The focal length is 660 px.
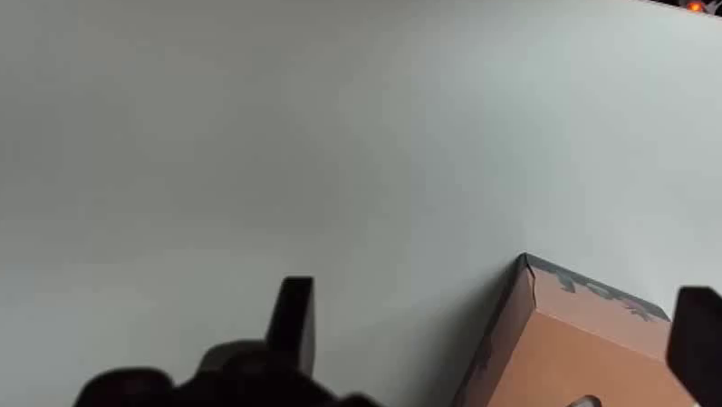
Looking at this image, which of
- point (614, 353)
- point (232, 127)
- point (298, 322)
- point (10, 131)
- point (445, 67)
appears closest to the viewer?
point (298, 322)

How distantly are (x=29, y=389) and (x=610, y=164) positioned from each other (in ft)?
1.850

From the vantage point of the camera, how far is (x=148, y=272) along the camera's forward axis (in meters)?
0.584

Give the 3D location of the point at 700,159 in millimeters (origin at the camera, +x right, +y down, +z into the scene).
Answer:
(247, -31, 482)

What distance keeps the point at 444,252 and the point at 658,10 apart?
23.3cm

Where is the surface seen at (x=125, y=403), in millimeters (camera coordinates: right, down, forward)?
(-36, 31, 101)

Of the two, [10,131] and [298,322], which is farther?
[10,131]

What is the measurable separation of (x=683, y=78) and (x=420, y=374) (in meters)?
0.308

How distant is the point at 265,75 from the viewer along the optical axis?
0.524 m

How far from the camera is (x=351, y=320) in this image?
56.1cm

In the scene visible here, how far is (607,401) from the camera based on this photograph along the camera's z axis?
407mm

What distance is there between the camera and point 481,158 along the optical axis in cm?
51.0

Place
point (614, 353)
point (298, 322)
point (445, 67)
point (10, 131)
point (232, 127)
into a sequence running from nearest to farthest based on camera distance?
point (298, 322) < point (614, 353) < point (445, 67) < point (232, 127) < point (10, 131)

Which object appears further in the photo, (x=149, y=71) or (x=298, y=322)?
(x=149, y=71)

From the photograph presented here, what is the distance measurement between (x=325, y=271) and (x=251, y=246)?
6.6 cm

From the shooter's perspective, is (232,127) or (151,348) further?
(151,348)

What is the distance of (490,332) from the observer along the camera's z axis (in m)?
0.515

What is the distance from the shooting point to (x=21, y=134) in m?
0.573

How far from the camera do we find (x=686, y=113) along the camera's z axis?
1.565 ft

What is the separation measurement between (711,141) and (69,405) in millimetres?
604

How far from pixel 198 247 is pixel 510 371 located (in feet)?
0.944

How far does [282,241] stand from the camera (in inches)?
21.84

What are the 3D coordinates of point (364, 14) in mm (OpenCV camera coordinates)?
(3, -140, 500)
